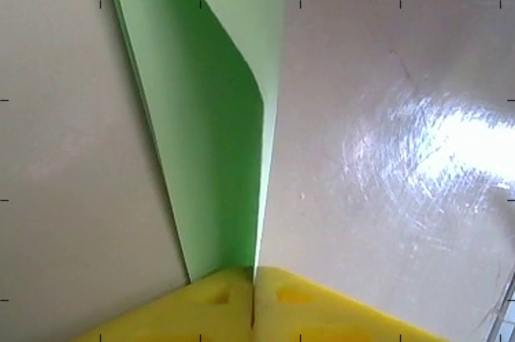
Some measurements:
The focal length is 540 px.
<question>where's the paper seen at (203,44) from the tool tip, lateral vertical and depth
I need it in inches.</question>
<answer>0 left, 2 up, 0 forward</answer>
